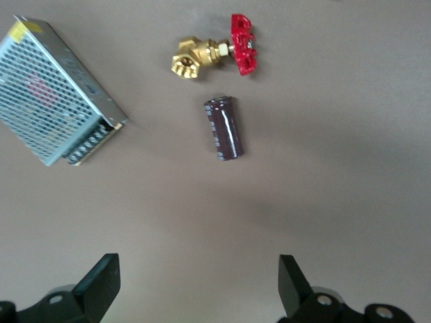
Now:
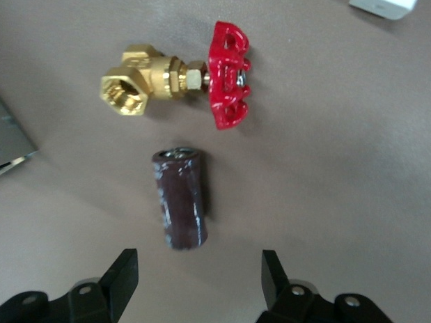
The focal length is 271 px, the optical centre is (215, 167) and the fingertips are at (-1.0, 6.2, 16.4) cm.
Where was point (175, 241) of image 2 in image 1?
[223, 155]
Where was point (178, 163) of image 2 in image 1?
[220, 102]
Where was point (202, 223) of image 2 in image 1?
[239, 141]
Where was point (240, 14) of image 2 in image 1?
[243, 7]
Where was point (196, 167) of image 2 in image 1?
[230, 104]
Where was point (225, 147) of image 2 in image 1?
[246, 92]
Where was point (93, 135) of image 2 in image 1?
[164, 101]
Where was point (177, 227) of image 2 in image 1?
[224, 145]
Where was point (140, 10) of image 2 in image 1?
[183, 17]
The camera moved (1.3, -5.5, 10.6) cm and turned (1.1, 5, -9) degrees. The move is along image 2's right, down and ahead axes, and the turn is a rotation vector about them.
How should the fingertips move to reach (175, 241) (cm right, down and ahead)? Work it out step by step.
Match in image 1: (223, 155)
Lens distortion: small
With the camera's turn undone = (223, 155) rotated by (-1.1, -5, 9) degrees = (201, 160)
Disparity in y = 160 - 241 = -81 px
Pixels from centre = 160 - 167 = -7 px
Depth = (focal length * move down - pixels from centre * move ahead) / disparity = (271 * (-5.5) - (-7) * 10.6) / (-81) = (-1490.5 - (-74.2)) / (-81) = -1416.3 / (-81) = 17.5 cm
Right of the camera = (x - centre x) * depth / focal length = (175 - 215) * 17.5 / 271 = -2.6 cm
Down from the camera = (y - centre y) * depth / focal length = (241 - 167) * 17.5 / 271 = 4.8 cm
Offset = (right, down, depth) - fingertips = (-2.6, 4.8, 17.5) - (-1.0, 6.2, 16.4) = (-1.6, -1.4, 1.1) cm
Between the fingers? maybe
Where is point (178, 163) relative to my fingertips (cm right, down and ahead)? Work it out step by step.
Match in image 1: (220, 102)
Lens distortion: small
With the camera's turn undone = (220, 102) rotated by (-1.1, -5, 9) degrees = (206, 107)
Disparity in y = 107 - 163 = -56 px
Pixels from centre = 107 - 167 = -60 px
Depth = (focal length * move down - pixels from centre * move ahead) / disparity = (271 * (-5.5) - (-60) * 10.6) / (-56) = (-1490.5 - (-636)) / (-56) = -854.5 / (-56) = 15.3 cm
Right of the camera = (x - centre x) * depth / focal length = (178 - 215) * 15.3 / 271 = -2.1 cm
Down from the camera = (y - centre y) * depth / focal length = (163 - 167) * 15.3 / 271 = -0.2 cm
Offset = (right, down, depth) - fingertips = (-2.1, -0.2, 15.3) - (-1.0, 6.2, 16.4) = (-1.1, -6.4, -1.1) cm
Between the fingers? no
